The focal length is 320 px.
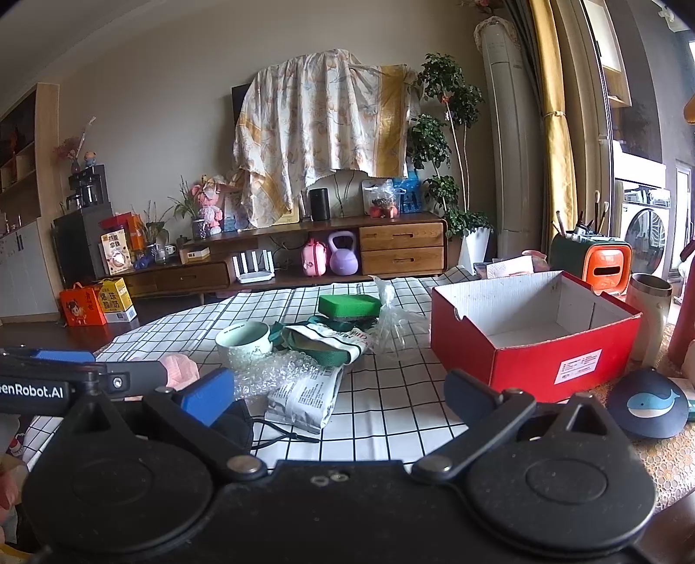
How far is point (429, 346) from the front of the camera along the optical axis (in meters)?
0.51

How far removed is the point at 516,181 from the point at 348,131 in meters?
1.04

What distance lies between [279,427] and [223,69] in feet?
7.61

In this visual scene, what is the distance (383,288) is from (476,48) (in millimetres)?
2120

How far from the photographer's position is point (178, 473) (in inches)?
1.92

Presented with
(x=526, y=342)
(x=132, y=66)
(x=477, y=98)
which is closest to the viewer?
(x=526, y=342)

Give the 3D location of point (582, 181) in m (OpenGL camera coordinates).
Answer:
(1.315, 0.624, -1.327)

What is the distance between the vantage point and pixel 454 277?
2.564ft

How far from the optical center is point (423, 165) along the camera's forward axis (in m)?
1.88

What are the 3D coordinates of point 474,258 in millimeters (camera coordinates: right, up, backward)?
(805, 220, -1843)

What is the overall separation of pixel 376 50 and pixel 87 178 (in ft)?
7.78

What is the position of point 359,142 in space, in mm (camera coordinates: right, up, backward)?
(105, 904, -1764)

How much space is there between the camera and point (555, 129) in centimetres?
127.3

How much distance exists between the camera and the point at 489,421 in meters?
0.07

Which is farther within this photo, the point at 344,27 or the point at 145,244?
the point at 145,244

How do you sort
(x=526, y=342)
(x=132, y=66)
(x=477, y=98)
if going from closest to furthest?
(x=526, y=342)
(x=477, y=98)
(x=132, y=66)

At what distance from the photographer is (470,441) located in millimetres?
64

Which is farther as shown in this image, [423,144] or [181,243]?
[181,243]

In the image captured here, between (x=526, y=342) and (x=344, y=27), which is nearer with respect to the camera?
(x=526, y=342)

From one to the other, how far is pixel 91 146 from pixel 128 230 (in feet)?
2.94

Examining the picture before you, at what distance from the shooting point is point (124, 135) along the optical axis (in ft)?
6.19

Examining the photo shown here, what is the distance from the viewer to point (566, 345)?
0.965 feet

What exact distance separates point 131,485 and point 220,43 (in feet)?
8.42
